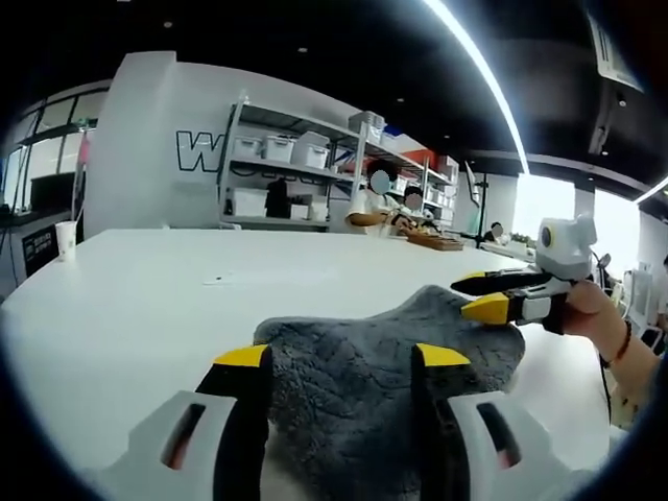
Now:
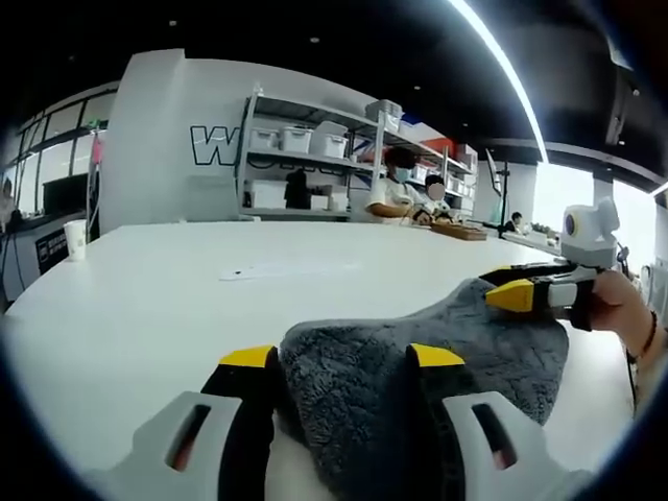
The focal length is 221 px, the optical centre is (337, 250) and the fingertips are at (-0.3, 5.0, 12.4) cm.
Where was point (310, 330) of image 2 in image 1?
[276, 323]
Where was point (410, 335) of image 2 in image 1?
[365, 333]
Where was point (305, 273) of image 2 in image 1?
[282, 281]
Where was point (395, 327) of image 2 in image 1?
[350, 325]
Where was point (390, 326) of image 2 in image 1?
[346, 324]
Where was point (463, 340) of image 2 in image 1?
[415, 339]
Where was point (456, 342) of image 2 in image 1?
[409, 341]
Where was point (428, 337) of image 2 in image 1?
[381, 335]
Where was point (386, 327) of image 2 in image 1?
[342, 324]
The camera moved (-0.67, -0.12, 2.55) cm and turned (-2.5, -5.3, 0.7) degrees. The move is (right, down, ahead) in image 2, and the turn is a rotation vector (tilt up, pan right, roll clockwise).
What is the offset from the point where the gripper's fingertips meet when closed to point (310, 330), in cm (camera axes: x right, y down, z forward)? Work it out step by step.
Match in image 1: (276, 323)
Lens distortion: too large to triangulate
Depth by eye ≈ 13.1 cm
Right of the camera ≈ -1.7 cm
Down from the camera ≈ 5.0 cm
Offset = (right, down, depth) - fingertips = (-1.7, 5.0, 13.1) - (-0.3, 5.0, 12.4) = (-1.4, 0.0, 0.7) cm
Between the fingers? maybe
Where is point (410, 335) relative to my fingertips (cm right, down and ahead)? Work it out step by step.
Match in image 1: (365, 333)
Lens distortion: too large to triangulate
Depth by eye ≈ 13.9 cm
Right of the camera ≈ 5.0 cm
Down from the camera ≈ 5.9 cm
Offset = (right, down, depth) - fingertips = (5.0, 5.9, 13.9) - (-0.3, 5.0, 12.4) = (5.3, 0.9, 1.5) cm
Between the fingers? no
